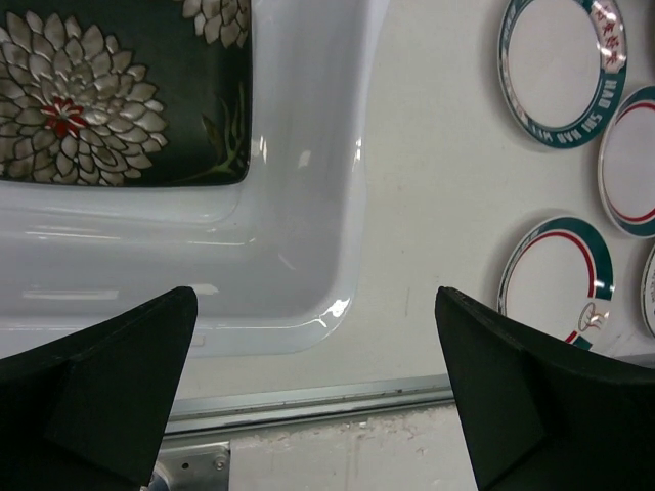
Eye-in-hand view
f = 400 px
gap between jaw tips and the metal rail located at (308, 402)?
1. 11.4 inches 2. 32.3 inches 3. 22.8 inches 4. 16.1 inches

1.

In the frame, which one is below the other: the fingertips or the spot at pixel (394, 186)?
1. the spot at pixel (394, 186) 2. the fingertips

2.

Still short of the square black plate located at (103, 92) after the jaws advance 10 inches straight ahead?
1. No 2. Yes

1.

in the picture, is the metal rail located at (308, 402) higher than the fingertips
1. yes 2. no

2.

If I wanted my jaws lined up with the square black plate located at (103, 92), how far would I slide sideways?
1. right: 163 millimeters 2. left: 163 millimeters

2.

